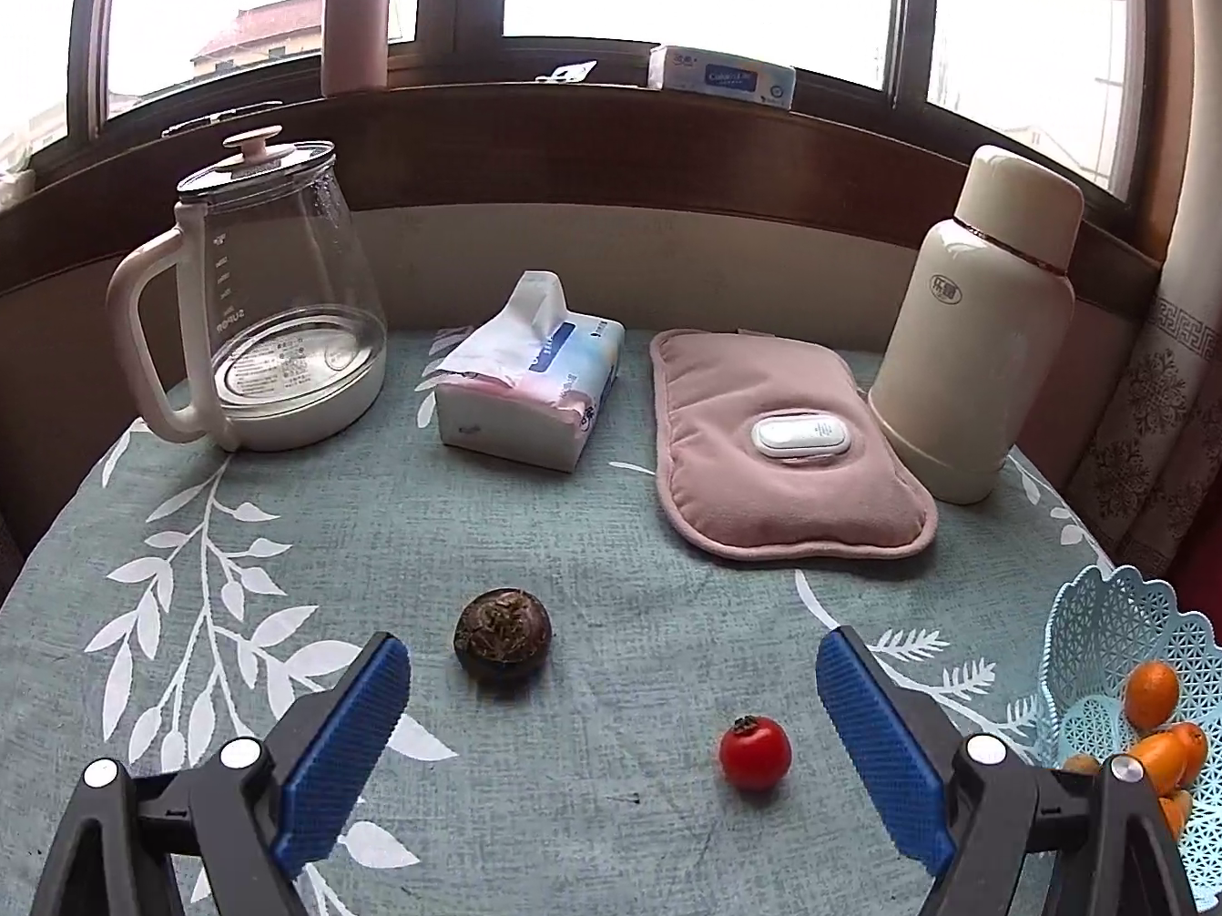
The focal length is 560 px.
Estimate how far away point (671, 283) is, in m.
0.52
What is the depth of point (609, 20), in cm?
47.4
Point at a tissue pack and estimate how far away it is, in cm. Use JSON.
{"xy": [524, 387], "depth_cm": 31.9}
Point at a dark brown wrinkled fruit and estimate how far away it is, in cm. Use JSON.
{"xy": [504, 629], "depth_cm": 22.5}
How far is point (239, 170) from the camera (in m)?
0.24
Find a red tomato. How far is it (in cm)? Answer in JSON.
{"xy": [752, 748], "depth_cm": 19.1}
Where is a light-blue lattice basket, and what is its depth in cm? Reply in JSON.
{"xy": [1075, 683], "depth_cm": 22.6}
